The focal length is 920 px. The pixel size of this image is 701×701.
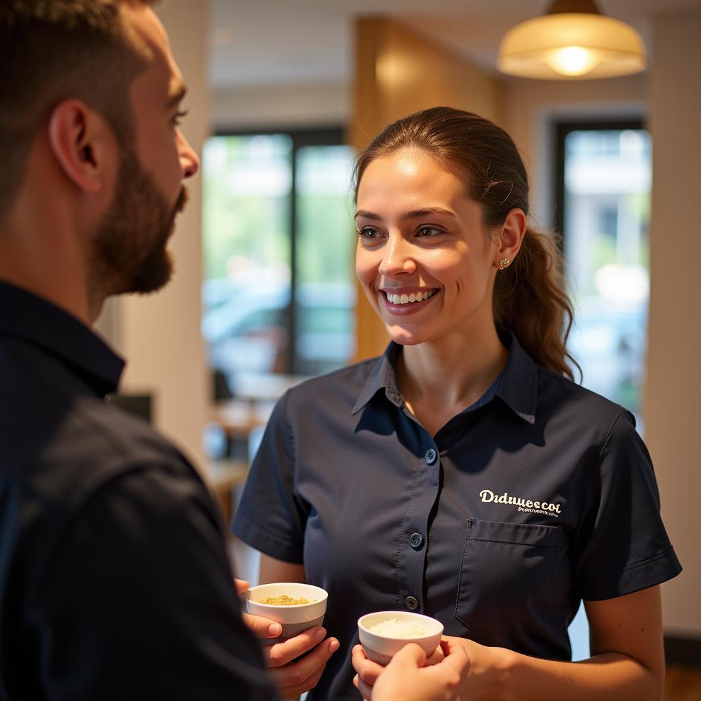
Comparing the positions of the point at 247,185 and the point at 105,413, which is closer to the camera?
the point at 105,413

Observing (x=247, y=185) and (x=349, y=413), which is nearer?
(x=349, y=413)

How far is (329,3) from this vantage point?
4781 millimetres

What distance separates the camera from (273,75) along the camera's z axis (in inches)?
305

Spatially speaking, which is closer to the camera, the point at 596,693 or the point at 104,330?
the point at 596,693

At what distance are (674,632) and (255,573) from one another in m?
2.20

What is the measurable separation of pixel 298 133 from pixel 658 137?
456cm

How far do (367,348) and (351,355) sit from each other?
3751 mm

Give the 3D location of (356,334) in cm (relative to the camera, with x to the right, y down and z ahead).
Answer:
(3, -9, 495)

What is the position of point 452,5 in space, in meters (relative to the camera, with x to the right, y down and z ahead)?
(0.53, -1.79, 4.77)

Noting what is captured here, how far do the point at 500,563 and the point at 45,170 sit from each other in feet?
2.99

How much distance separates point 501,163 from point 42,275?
3.29 feet

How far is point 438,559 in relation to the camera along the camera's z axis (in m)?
1.42

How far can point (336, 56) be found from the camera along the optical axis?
6.70 m

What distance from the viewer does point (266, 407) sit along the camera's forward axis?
23.9ft

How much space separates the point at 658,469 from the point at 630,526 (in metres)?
3.22

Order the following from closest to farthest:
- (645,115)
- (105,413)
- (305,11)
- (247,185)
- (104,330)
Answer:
(105,413) → (104,330) → (305,11) → (645,115) → (247,185)

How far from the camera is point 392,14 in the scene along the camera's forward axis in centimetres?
492

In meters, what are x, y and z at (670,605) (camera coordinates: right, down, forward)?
(1.54, 1.23, 4.43)

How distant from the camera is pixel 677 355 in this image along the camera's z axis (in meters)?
4.43

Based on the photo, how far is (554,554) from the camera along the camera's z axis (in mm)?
1424

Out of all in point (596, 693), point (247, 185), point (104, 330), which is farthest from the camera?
point (247, 185)

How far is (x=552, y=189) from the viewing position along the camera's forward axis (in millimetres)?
7043
